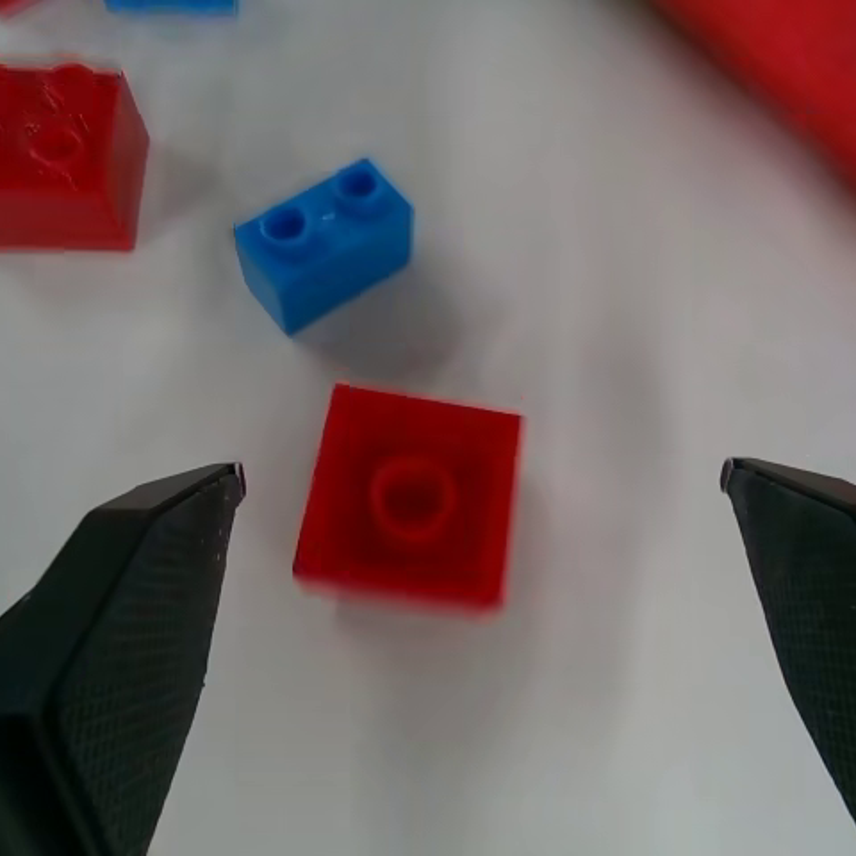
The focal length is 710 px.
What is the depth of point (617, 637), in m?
0.136
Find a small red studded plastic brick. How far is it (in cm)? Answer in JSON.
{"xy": [414, 477], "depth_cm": 13.3}
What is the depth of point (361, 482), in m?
0.132
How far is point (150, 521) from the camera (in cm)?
7.4
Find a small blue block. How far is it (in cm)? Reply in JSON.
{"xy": [334, 239], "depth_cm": 14.6}
